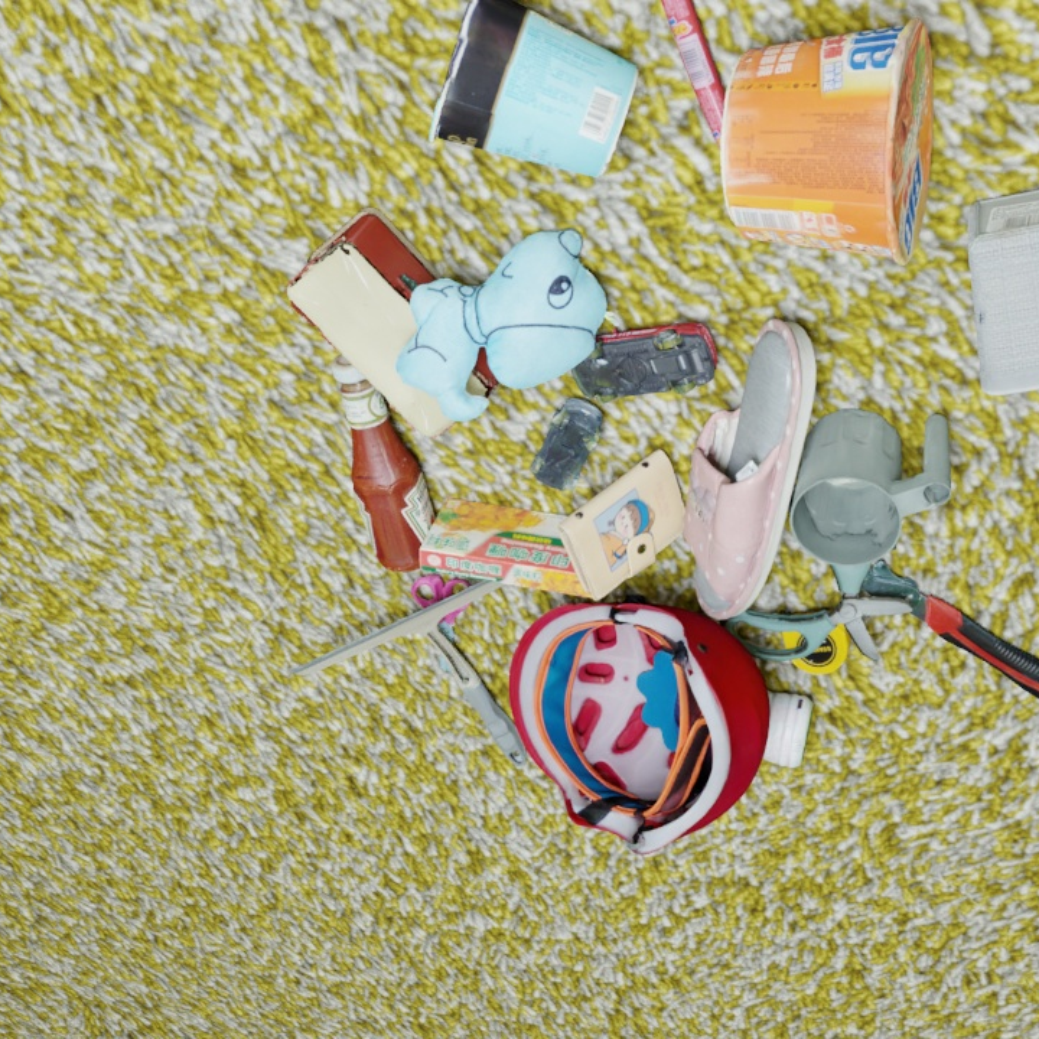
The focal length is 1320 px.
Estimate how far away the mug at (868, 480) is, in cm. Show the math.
Edge pixels: (794, 490), (951, 490)
Actual size parallel to the image plane ≈ 12.1 cm
Size in the image = 951 - 794 = 157 px
Depth = focal length × actual size / size in the image = 1320 × 12.1 / 157 = 101.7 cm
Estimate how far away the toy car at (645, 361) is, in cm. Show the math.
Edge pixels: (572, 373), (717, 352)
Actual size parallel to the image plane ≈ 11.4 cm
Size in the image = √((717 - 572)² + (373 - 352)²) = 147 px
Depth = focal length × actual size / size in the image = 1320 × 11.4 / 147 = 102.4 cm
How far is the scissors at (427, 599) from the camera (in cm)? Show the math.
Edge pixels: (460, 577), (449, 672)
Actual size parallel to the image plane ≈ 9.1 cm
Size in the image = √((460 - 449)² + (672 - 577)²) = 96 px
Depth = focal length × actual size / size in the image = 1320 × 9.1 / 96 = 125.1 cm
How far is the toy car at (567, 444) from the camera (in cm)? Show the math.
Edge pixels: (589, 401), (547, 486)
Actual size parallel to the image plane ≈ 7.9 cm
Size in the image = √((589 - 547)² + (486 - 401)²) = 95 px
Depth = focal length × actual size / size in the image = 1320 × 7.9 / 95 = 109.8 cm
